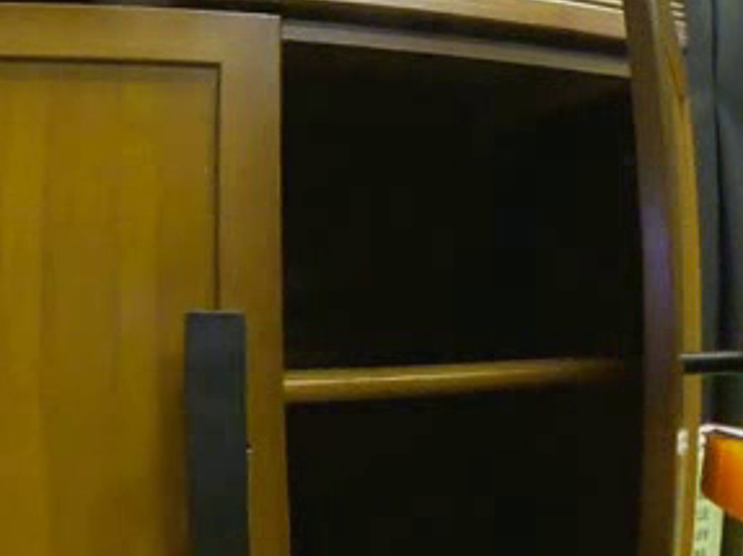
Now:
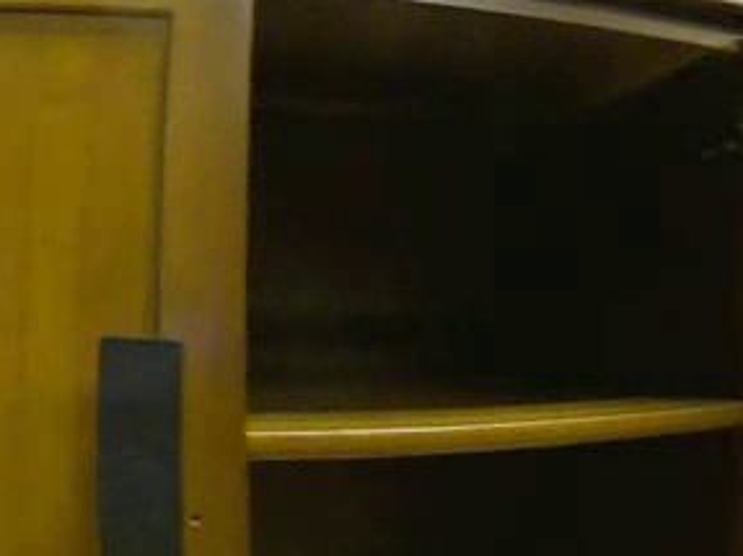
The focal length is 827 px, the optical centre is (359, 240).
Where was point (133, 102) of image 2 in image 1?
[193, 133]
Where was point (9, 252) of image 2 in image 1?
[105, 251]
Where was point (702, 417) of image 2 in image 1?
[642, 367]
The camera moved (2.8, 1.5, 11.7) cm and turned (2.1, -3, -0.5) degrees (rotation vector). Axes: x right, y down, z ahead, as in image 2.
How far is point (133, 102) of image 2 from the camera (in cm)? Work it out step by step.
Same point in image 1: (193, 133)
Lens distortion: too large to triangulate
Estimated depth ≈ 32.5 cm
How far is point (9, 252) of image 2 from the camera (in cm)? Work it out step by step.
Same point in image 1: (105, 251)
Lens distortion: too large to triangulate
Estimated depth ≈ 30.5 cm
